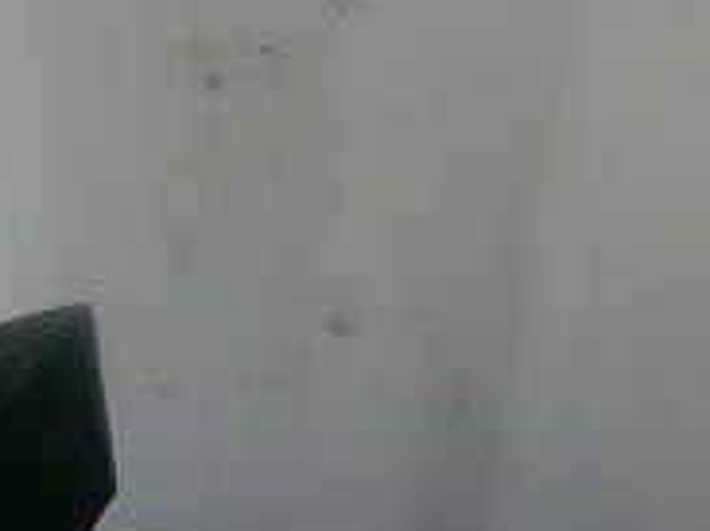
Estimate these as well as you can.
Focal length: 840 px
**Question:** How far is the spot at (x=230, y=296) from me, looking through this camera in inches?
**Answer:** 9.7 inches.

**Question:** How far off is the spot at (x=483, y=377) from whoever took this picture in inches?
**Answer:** 9.5 inches.

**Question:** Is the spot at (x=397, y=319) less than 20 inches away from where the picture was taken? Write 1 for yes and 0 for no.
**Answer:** 1

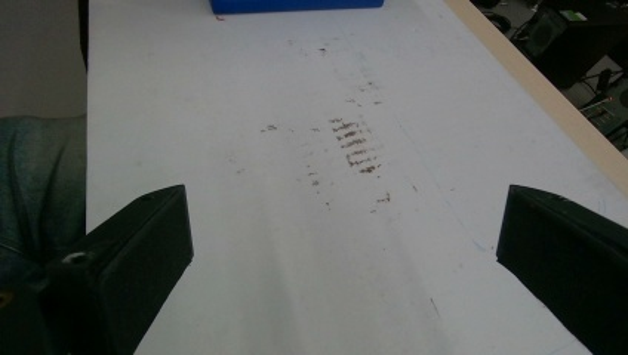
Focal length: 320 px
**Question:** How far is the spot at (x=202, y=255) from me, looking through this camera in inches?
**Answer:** 9.6 inches.

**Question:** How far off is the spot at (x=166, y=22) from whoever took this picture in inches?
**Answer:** 15.0 inches.

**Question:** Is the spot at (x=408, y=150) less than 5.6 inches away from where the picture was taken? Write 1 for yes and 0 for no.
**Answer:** 0

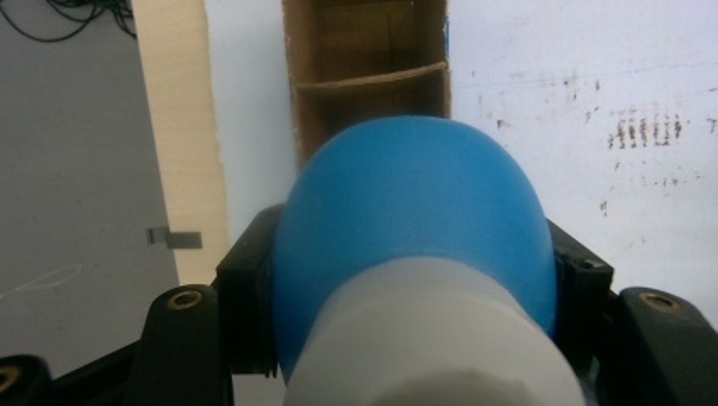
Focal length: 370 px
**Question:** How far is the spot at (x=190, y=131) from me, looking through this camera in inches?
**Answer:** 16.3 inches.

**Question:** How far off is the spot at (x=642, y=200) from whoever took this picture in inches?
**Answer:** 15.2 inches.

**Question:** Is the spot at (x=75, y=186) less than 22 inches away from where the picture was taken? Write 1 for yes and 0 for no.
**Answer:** 0

